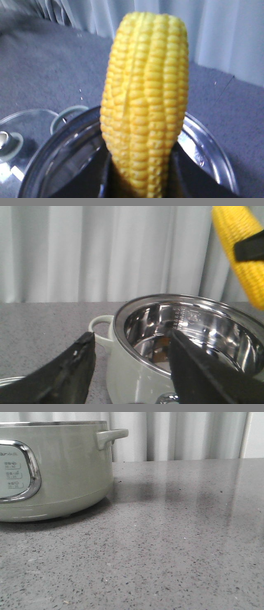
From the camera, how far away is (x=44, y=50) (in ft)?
2.518

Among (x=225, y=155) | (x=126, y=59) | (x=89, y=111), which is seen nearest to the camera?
(x=126, y=59)

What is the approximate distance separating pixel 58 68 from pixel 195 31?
44.1cm

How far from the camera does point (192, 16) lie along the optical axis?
453 mm

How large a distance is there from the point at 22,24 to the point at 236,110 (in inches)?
40.47

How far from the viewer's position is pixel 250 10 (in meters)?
0.365

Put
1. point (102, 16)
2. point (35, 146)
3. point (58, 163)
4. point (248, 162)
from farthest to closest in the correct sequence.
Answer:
point (102, 16) > point (35, 146) > point (248, 162) > point (58, 163)

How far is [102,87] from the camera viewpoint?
0.562m

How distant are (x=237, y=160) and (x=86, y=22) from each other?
2.261 ft

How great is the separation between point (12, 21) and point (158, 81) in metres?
1.231

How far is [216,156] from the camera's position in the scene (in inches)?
9.24

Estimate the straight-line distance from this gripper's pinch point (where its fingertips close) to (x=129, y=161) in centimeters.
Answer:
3.8

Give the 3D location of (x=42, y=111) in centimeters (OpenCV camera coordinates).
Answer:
(-23.5, 4.5, 52.4)

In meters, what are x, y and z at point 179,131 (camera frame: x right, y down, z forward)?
(0.019, 0.015, 0.084)

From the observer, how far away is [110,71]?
8.6 cm

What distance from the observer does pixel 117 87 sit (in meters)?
0.082

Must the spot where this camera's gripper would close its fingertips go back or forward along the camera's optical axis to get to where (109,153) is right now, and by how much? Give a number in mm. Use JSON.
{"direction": "back", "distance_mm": 26}

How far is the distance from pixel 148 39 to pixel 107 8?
567 millimetres

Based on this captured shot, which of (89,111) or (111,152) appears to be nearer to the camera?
(111,152)

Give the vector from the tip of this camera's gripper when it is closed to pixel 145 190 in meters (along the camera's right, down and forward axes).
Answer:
(0.004, 0.006, -0.036)

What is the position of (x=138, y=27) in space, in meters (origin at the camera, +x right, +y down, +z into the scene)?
(0.002, -0.028, 0.084)

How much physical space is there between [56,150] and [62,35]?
0.673 metres

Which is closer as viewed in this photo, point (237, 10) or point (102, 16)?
point (237, 10)

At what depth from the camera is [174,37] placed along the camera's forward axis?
8.4 cm

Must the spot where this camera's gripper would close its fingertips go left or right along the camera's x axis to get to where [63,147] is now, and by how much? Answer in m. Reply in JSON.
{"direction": "left", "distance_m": 0.103}

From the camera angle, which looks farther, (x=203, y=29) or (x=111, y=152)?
(x=203, y=29)

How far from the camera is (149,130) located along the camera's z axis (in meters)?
0.078
